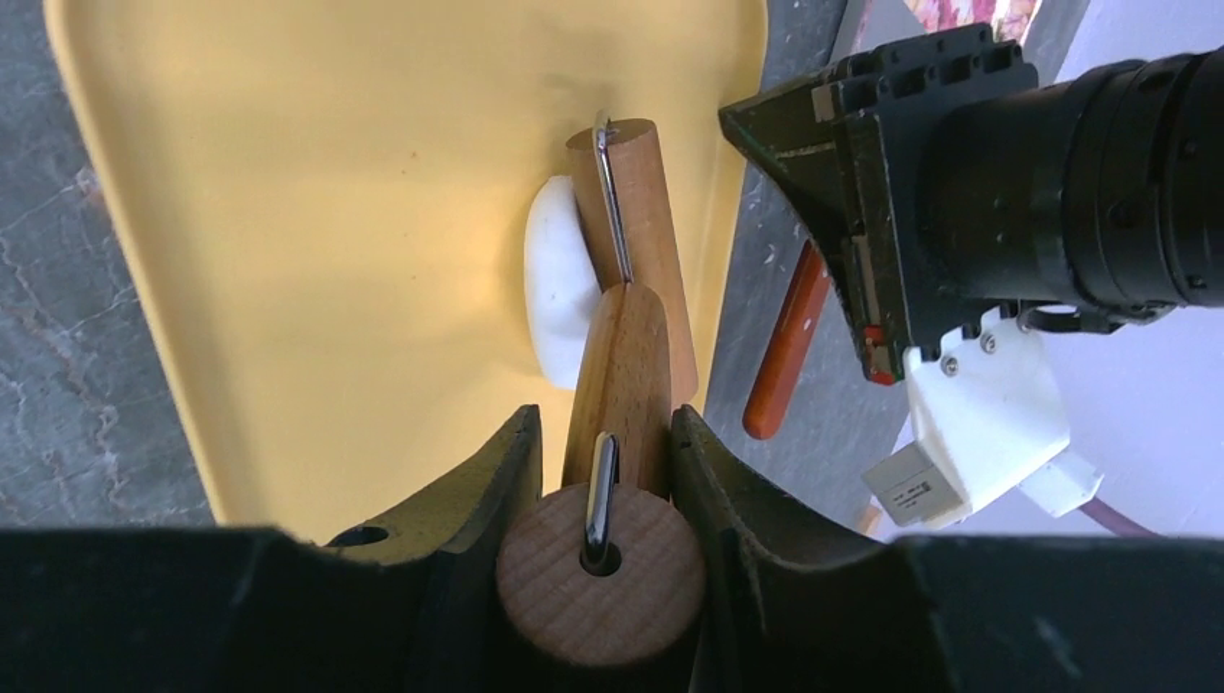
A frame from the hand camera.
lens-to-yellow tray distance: 0.17 metres
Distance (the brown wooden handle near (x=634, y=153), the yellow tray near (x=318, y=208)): 0.09 metres
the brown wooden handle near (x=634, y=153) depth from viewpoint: 0.19 metres
